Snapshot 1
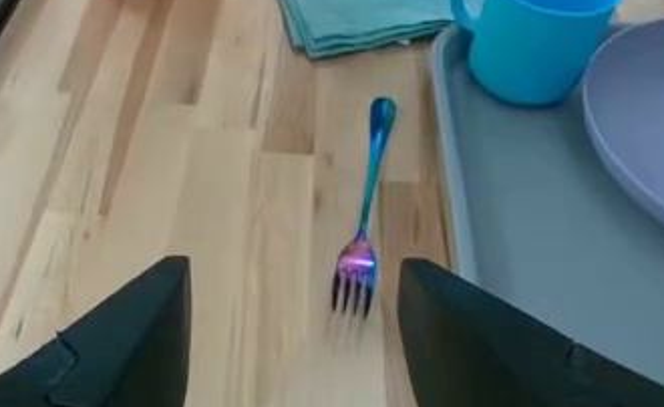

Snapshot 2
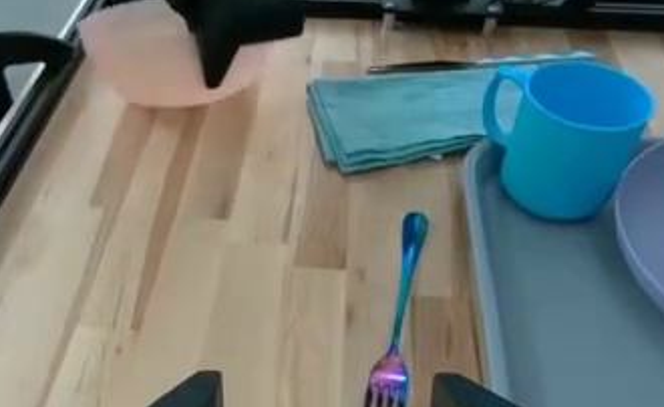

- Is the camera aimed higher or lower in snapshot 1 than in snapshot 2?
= lower
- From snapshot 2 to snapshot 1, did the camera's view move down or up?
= down
